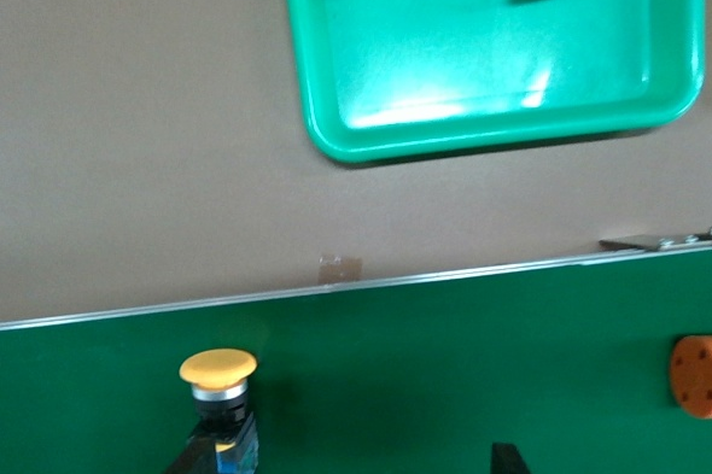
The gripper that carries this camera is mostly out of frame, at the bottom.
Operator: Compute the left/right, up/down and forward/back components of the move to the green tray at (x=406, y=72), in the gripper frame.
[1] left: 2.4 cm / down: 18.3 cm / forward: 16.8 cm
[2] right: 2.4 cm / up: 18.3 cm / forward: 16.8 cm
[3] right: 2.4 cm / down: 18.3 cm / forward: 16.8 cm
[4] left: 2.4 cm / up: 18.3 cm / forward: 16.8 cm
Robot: [2]
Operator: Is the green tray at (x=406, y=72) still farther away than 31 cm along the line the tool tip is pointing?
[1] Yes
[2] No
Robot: [2]
